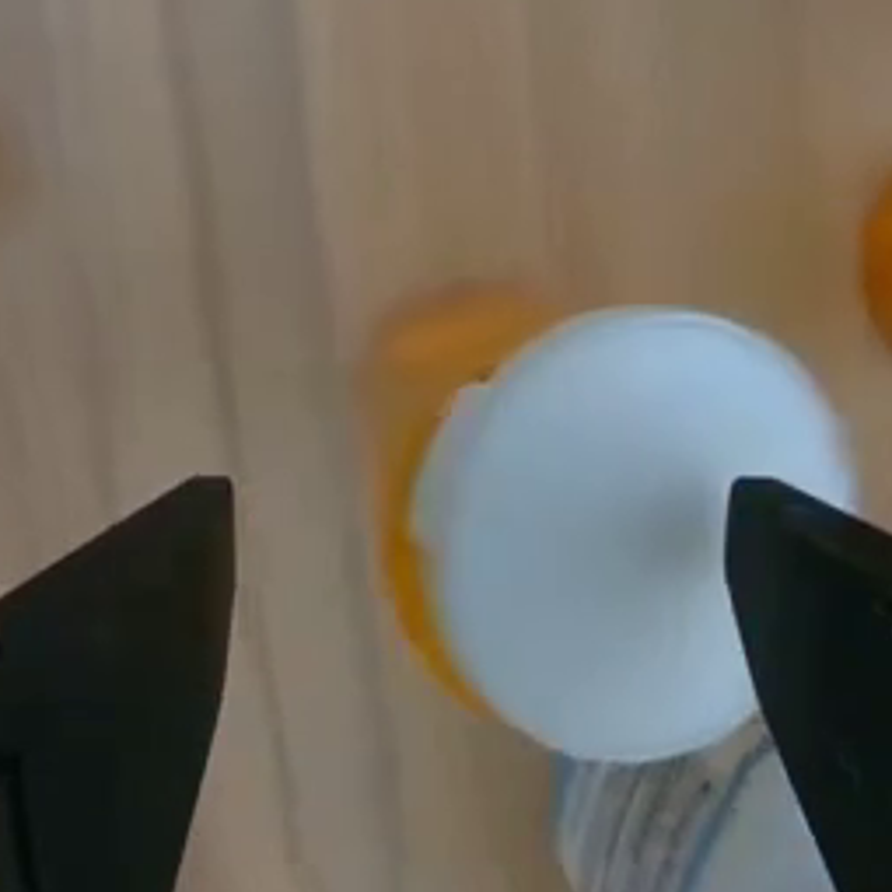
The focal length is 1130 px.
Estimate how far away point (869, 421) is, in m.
0.185
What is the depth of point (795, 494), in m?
0.099
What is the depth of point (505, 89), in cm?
17.2
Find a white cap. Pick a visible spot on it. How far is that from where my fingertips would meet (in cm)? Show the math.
Where the fingertips would meet: at (497, 516), depth ≈ 10.9 cm
White cap: at (592, 452), depth ≈ 10.9 cm
Forward = object depth − fingertip depth = 10.9 − 10.9 = 0.0 cm
Right of the fingertips ≈ 0.9 cm
Down from the fingertips ≈ -0.6 cm
Total distance = √(forward² + right² + down²) = √(0.0² + 0.9² + (-0.6)²) = 1.1 cm
